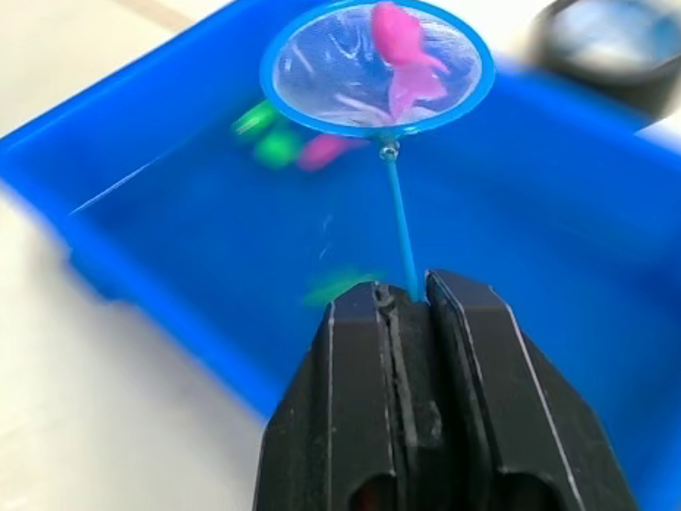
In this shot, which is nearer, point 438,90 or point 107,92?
point 438,90

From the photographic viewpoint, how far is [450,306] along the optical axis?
0.241ft

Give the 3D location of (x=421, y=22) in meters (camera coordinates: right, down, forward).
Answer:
(0.027, -0.078, 0.194)

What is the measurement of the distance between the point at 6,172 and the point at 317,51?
0.166 metres

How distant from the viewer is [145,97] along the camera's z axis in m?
0.304

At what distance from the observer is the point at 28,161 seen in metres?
0.282

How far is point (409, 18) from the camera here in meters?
0.194

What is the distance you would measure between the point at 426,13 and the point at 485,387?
16.6 cm

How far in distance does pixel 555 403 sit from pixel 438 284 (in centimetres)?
2.6

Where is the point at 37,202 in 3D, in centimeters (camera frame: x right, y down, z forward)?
(-13.0, -2.2, 25.2)

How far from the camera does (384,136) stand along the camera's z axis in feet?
0.573

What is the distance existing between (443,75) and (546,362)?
137 mm

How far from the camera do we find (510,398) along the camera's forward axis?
59 millimetres

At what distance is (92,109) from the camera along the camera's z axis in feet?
0.955

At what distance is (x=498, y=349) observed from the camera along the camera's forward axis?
6.5cm

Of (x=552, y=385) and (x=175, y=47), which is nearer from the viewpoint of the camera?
(x=552, y=385)

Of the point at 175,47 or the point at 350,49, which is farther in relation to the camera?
the point at 175,47

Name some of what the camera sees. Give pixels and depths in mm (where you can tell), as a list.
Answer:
- pink fish (400,41): 189 mm
- net (375,66)
